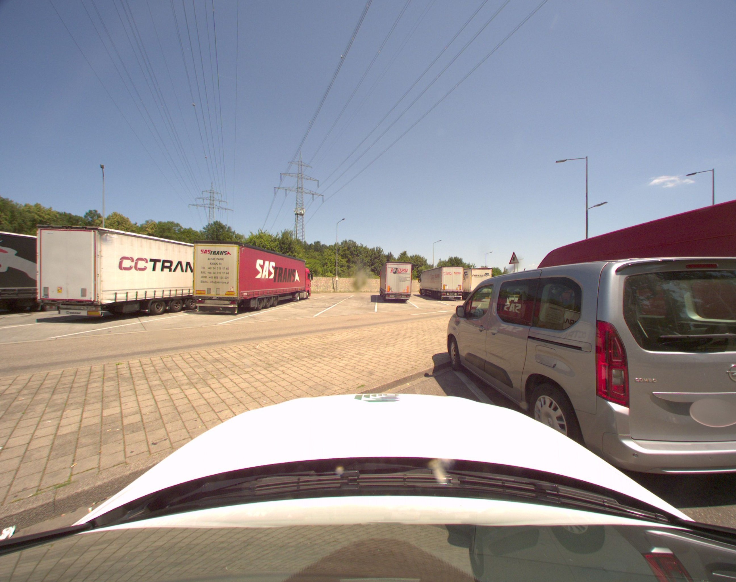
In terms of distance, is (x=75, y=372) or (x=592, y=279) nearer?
(x=592, y=279)

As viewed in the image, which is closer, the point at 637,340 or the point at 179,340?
the point at 637,340

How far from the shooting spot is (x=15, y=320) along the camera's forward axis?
12310mm

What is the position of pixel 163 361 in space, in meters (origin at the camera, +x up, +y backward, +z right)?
(-1.36, -5.25, -4.00)

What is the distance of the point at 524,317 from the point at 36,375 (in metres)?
7.15

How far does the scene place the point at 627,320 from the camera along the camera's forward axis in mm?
2250

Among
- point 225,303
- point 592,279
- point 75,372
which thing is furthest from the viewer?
point 225,303

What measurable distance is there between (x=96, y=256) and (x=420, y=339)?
1356 centimetres

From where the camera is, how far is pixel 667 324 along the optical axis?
6.76 feet

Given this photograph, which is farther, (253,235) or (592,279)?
(253,235)

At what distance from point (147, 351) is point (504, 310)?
26.2 ft

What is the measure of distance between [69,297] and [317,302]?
633 inches

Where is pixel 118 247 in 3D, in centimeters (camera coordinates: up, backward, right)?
(184, -1225, -1133)

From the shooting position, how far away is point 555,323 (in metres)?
2.49

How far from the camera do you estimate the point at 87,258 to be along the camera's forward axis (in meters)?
11.4

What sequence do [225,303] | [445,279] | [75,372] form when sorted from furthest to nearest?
[445,279] > [225,303] > [75,372]

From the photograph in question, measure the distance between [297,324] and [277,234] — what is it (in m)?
37.1

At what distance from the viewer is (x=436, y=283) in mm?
34495

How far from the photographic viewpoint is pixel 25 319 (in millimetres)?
12579

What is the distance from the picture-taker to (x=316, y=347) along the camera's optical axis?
655cm

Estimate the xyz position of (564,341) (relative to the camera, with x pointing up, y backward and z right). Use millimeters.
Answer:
(-433, -2337, 1621)

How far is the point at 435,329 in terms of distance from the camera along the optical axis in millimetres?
9371

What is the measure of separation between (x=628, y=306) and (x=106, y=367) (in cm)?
738
